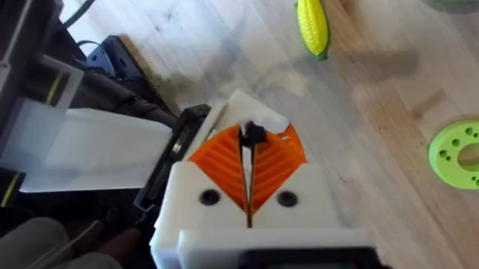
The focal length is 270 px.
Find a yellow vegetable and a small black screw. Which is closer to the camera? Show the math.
Yellow vegetable: pixel (310, 12), depth ≈ 34.2 cm
Small black screw: pixel (210, 195), depth ≈ 12.7 cm
Compare the depths: 12.7 < 34.2
Closer: small black screw
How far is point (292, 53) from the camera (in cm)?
38.7
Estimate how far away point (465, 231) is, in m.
0.379
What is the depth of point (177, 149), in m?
0.232
